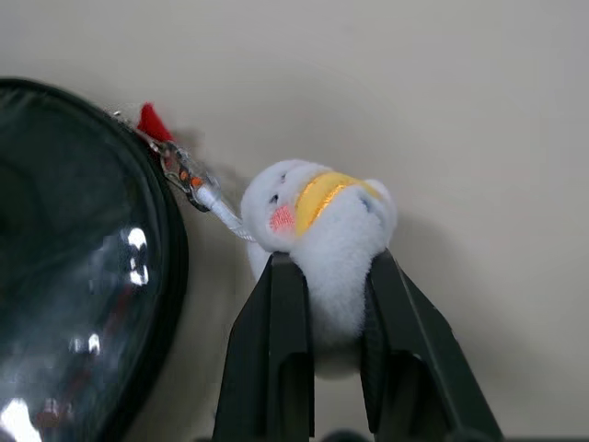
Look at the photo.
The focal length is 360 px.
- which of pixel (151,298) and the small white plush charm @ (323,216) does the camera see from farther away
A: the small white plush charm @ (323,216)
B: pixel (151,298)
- B
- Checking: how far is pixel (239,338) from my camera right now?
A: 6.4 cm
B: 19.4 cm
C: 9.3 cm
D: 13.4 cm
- A
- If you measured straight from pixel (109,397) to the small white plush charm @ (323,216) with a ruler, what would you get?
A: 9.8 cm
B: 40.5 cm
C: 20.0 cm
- A
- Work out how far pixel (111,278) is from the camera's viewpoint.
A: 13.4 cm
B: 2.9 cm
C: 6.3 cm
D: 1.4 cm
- A
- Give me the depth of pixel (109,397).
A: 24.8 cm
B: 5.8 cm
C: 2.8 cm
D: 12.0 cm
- D
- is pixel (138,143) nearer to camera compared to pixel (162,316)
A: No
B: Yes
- A
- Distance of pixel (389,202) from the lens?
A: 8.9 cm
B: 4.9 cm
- A
